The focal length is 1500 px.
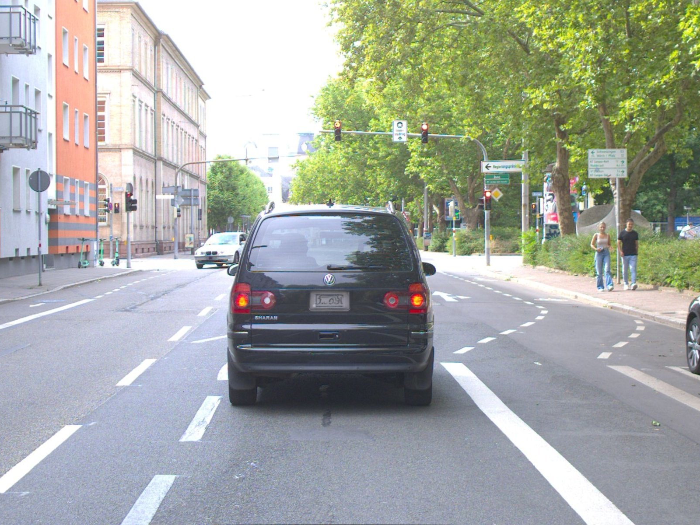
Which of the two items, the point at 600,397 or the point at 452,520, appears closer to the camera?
the point at 452,520

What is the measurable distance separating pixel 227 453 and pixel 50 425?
206 cm

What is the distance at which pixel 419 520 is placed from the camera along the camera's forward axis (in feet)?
25.9

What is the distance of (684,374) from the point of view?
16.3 meters

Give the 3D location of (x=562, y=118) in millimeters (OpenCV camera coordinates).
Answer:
(7207, -4839, 50941)

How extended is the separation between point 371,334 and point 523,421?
1411 millimetres

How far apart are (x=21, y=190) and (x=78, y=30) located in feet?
43.3

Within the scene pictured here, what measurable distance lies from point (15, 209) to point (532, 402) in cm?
3265

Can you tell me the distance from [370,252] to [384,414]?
1370mm

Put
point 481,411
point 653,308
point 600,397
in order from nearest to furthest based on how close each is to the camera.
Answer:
point 481,411 → point 600,397 → point 653,308

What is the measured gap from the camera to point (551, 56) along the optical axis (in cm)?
4597

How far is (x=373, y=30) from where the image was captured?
53816 mm

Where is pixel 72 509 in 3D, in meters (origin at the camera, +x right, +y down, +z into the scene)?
(-1.51, 1.34, 8.15)

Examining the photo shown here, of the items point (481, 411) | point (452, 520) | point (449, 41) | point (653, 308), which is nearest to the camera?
point (452, 520)

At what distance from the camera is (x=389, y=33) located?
48775 millimetres

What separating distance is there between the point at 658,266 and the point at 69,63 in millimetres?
25131

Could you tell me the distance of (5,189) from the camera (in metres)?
43.7

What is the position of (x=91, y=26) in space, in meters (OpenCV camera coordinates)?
(-10.09, -9.14, 58.26)

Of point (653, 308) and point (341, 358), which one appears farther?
point (653, 308)

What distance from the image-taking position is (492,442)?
1095cm

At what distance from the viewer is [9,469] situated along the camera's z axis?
9.48 m

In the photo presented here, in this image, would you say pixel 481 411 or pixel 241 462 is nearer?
pixel 241 462

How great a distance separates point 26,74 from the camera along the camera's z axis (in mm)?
45532
